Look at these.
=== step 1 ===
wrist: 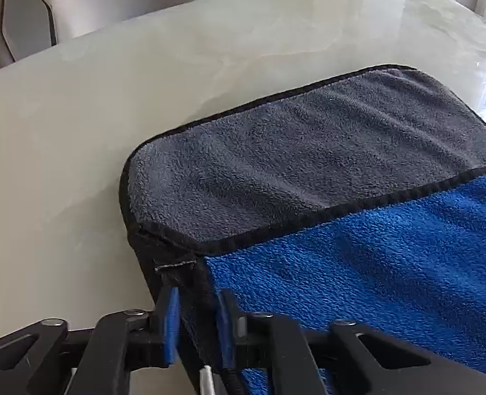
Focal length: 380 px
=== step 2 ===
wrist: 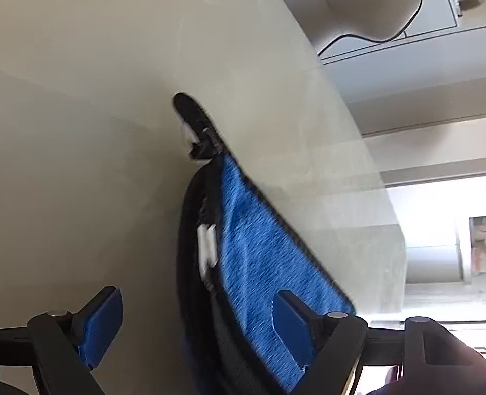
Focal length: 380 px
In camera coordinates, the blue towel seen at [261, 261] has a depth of 23 centimeters.
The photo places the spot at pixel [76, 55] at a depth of 15 centimeters.
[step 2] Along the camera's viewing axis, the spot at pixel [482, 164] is 109 centimeters out.
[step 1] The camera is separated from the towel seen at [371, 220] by 20 centimeters.
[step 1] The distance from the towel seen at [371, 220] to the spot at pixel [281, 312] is 7 centimeters.
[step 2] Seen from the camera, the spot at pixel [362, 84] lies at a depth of 126 centimeters.
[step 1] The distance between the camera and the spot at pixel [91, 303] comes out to 18 centimeters.
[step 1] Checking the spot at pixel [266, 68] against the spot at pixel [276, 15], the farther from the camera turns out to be the spot at pixel [276, 15].
